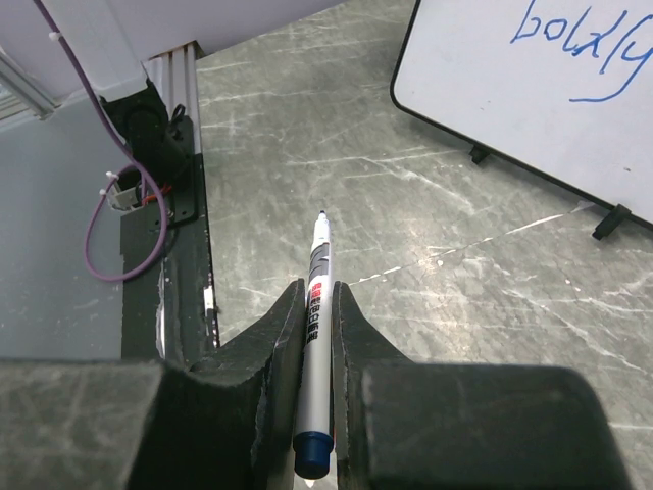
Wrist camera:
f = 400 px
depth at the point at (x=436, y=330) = 39.3 centimetres.
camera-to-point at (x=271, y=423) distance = 7.0 centimetres.
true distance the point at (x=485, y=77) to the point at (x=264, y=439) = 45.7 centimetres.
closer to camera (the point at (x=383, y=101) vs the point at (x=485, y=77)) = The point at (x=485, y=77).
